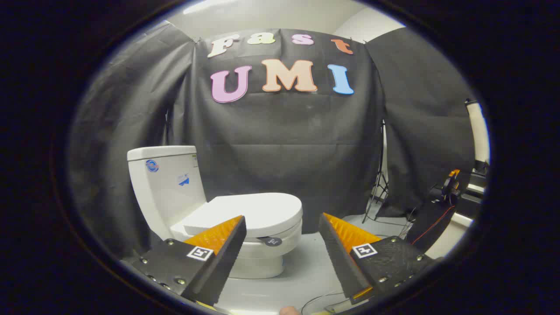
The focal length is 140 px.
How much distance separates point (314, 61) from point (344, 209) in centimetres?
131.1

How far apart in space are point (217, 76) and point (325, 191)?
1249 mm

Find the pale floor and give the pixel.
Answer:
(306, 271)

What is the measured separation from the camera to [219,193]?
898 millimetres

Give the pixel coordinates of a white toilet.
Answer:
(209,210)

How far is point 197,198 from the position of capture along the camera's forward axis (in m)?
0.577

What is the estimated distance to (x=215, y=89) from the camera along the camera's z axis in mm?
826

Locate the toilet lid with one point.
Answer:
(249, 212)

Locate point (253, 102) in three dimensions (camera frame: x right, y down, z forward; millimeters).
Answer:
(-191, -447, 835)

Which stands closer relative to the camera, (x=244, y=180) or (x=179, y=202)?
(x=179, y=202)

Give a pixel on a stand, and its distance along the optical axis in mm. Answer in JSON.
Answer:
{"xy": [379, 184], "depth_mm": 1015}

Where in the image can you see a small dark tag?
(272, 241)

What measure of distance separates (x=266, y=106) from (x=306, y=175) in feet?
1.832

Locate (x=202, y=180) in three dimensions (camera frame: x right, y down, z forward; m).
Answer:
(-0.569, 0.136, 0.887)

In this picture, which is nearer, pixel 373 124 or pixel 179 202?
pixel 179 202

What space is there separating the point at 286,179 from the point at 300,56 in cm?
104.0

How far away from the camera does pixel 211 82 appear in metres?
0.817

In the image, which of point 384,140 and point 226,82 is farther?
point 384,140

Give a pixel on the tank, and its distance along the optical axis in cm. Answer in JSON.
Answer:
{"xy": [166, 184], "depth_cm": 39.0}

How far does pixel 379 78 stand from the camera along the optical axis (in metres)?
0.815

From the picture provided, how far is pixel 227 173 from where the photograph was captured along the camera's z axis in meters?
0.881

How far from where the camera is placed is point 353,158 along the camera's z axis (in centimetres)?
87.5

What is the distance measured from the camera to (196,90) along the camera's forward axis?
80.7 centimetres
